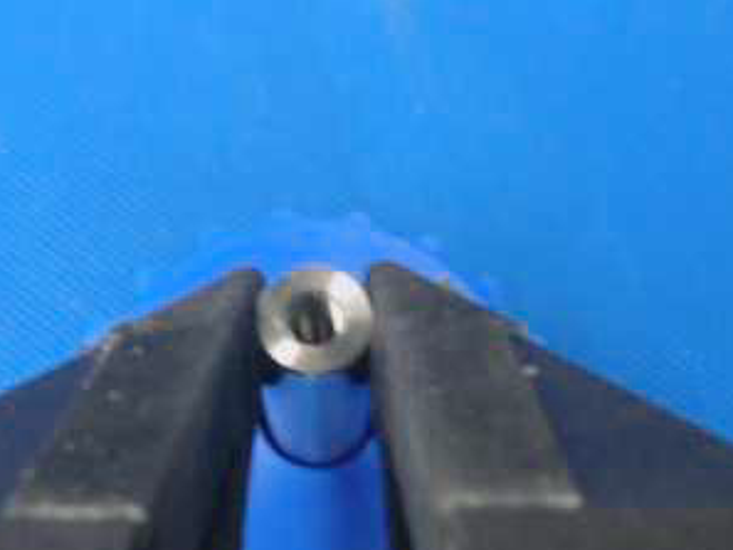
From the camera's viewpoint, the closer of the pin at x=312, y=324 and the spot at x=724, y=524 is the spot at x=724, y=524.
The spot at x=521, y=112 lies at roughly 25 centimeters from the camera.
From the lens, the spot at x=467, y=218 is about 24 centimeters away.
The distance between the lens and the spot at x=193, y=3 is 25 centimeters.
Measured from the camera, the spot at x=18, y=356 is 23 centimeters away.
